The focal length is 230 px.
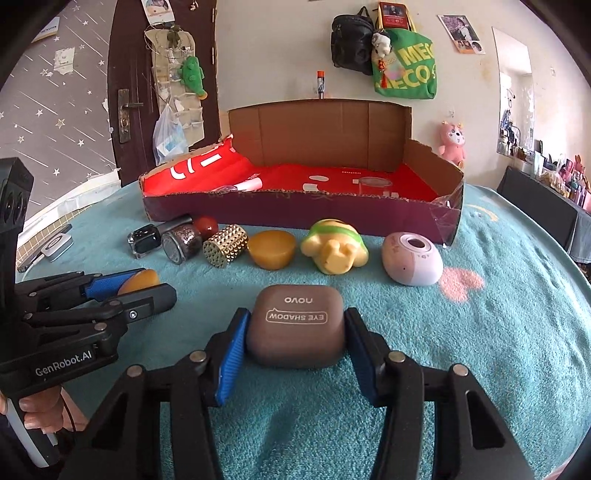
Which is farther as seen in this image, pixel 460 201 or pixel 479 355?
pixel 460 201

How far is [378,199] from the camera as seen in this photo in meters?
0.167

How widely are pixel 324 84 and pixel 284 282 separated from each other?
1.150 metres

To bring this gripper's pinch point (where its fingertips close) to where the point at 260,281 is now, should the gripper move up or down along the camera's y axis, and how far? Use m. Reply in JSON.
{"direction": "up", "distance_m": 0.019}

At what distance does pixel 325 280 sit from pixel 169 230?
13.7cm

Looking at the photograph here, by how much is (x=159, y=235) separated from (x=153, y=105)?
1.037m

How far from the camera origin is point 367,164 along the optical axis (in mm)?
387

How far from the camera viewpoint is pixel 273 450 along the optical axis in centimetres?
6.6

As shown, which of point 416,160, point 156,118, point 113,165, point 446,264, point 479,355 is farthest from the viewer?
point 156,118

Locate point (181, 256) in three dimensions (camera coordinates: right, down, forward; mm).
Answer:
(-95, 0, 172)

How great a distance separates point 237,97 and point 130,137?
739 millimetres

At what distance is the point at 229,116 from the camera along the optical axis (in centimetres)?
39.0

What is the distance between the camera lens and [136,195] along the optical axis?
39.4cm

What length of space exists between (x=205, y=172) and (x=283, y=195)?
0.228 m

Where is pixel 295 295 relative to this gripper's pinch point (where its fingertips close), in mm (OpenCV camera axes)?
(-2, -16, -12)

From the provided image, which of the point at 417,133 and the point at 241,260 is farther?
the point at 417,133

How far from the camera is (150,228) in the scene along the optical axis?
0.200 m

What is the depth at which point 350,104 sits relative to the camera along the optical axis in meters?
0.332

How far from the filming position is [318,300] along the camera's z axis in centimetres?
11.4

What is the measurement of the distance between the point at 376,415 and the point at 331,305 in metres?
0.059

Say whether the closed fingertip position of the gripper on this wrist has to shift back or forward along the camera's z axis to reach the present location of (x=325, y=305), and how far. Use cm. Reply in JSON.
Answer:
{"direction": "back", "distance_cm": 2.0}

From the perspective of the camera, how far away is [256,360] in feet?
0.319

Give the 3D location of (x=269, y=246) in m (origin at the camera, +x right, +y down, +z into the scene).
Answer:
(-0.019, -0.007, 0.163)

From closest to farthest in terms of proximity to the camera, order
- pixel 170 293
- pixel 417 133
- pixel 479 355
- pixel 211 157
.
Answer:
pixel 479 355 < pixel 170 293 < pixel 211 157 < pixel 417 133

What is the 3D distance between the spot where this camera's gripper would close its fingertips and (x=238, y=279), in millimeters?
55

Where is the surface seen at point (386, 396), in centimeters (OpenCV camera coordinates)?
(3.0, 4.6, 6.0)
